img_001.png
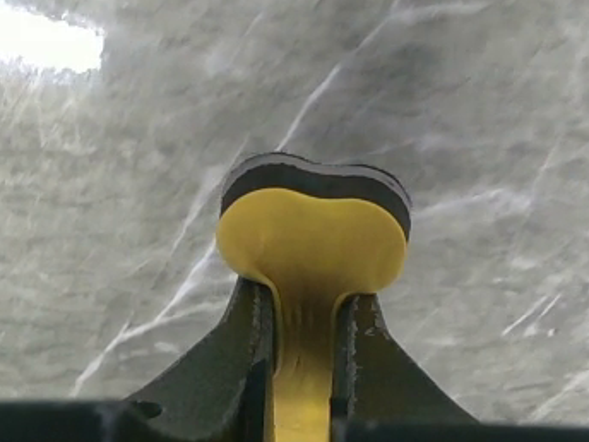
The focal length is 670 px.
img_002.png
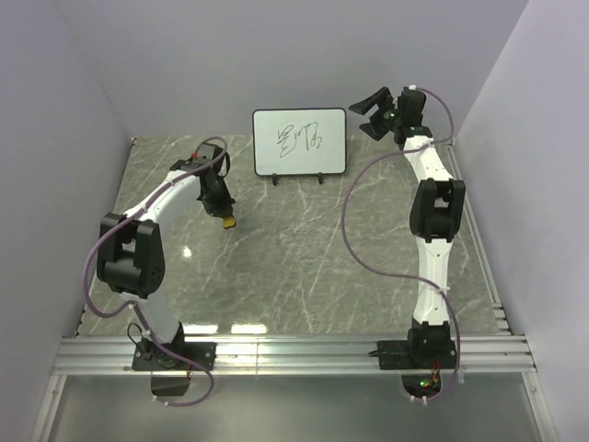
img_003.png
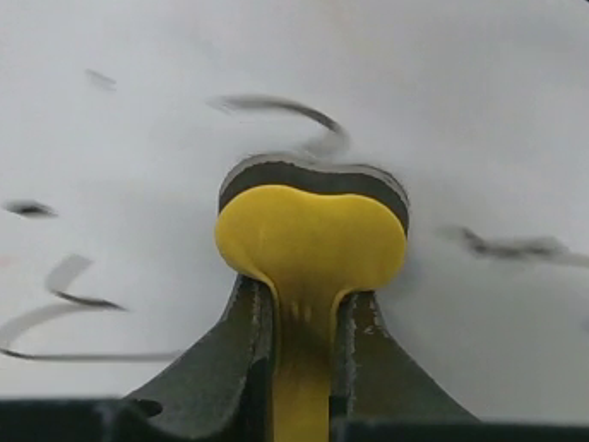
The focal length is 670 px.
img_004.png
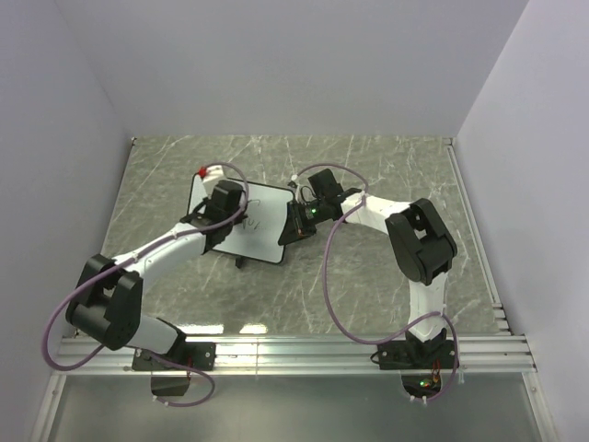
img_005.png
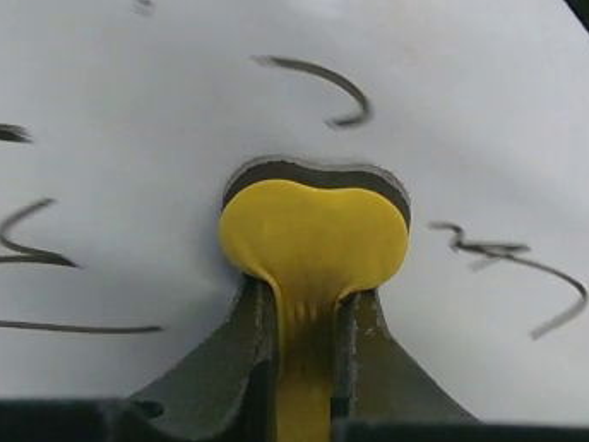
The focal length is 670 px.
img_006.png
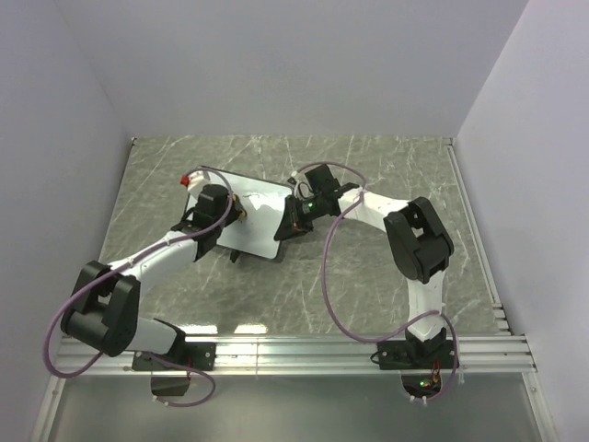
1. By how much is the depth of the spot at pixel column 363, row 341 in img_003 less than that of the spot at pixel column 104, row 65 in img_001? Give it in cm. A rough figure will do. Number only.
9
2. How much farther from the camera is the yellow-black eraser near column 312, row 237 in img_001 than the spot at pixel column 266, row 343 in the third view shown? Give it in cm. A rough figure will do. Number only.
2
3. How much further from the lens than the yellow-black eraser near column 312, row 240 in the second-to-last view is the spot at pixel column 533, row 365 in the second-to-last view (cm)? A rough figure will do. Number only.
4
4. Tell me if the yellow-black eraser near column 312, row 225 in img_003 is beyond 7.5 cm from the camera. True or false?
true
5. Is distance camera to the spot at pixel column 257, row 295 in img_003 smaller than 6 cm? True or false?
false
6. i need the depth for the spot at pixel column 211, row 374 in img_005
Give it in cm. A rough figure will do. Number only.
9
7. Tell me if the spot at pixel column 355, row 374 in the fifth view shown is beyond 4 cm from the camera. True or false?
true
